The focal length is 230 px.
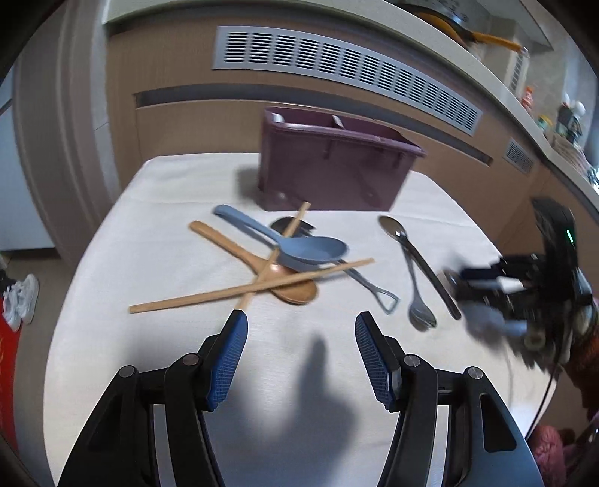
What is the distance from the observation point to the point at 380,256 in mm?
237

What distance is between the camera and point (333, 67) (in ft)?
0.937

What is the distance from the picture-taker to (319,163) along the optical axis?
0.725ft

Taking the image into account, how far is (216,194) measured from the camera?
0.856 ft

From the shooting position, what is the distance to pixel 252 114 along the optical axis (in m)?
0.330

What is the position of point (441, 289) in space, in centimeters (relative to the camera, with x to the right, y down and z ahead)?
(15.6, 3.9, 21.8)

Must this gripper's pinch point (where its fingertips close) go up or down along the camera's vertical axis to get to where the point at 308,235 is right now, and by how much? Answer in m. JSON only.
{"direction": "up", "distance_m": 0.053}

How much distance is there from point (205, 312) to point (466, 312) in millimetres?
257

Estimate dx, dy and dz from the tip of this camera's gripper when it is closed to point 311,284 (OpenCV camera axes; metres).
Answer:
(0.009, -0.009, 0.057)

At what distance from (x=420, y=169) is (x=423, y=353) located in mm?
453

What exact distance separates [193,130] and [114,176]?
184 millimetres

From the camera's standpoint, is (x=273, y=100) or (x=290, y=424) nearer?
(x=290, y=424)

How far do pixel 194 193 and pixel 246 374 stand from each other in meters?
0.217

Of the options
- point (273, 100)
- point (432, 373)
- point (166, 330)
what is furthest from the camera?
point (273, 100)

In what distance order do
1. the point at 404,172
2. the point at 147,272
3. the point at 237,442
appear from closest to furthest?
the point at 237,442 → the point at 147,272 → the point at 404,172

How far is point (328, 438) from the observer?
10.8 cm

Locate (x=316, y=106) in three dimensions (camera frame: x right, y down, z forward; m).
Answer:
(0.028, -0.259, 0.348)

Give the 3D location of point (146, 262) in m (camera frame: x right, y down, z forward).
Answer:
(-0.136, 0.008, 0.171)

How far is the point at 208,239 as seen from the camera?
0.207 metres

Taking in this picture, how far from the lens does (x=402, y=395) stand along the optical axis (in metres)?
0.062

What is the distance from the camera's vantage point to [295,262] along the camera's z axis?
0.191 m

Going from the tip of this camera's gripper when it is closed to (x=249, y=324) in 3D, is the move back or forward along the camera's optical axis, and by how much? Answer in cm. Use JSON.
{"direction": "forward", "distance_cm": 2.7}

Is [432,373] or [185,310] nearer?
[432,373]

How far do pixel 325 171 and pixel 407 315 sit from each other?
164 mm

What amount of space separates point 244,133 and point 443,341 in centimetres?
41.1

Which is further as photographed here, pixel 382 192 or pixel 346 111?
pixel 346 111

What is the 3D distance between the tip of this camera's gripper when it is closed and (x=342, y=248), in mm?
68
